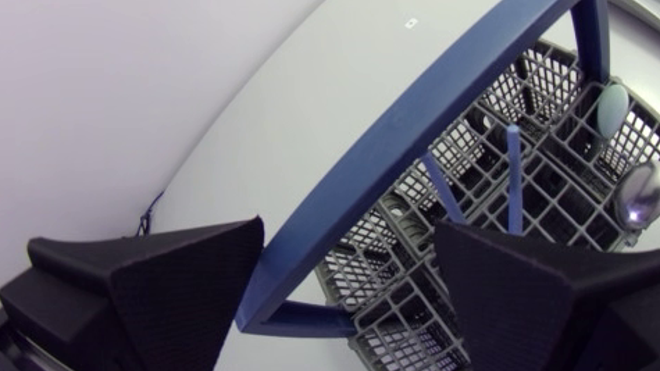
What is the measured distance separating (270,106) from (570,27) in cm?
49.0

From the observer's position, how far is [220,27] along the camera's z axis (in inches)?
21.73

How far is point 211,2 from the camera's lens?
19.97 inches

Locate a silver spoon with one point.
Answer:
(646, 191)

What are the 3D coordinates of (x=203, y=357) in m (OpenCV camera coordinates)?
(-0.033, 0.046, 0.069)

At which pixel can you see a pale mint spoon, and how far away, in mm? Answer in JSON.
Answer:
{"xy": [612, 107], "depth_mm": 103}

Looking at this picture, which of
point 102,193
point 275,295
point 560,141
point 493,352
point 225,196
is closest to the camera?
point 493,352

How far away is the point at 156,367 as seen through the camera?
0.051m

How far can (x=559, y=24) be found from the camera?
0.251 m

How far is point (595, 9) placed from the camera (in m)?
0.081

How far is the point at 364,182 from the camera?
8.7cm

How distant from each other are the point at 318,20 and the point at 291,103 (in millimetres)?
199

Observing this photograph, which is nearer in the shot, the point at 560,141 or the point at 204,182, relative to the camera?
the point at 560,141

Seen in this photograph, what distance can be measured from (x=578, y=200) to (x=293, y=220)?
0.138 m

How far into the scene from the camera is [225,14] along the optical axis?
1.762 feet

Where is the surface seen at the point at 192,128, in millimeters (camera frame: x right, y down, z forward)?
(-330, -127, 693)

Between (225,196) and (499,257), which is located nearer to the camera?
(499,257)

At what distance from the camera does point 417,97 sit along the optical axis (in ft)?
0.273

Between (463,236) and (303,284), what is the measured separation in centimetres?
31.8
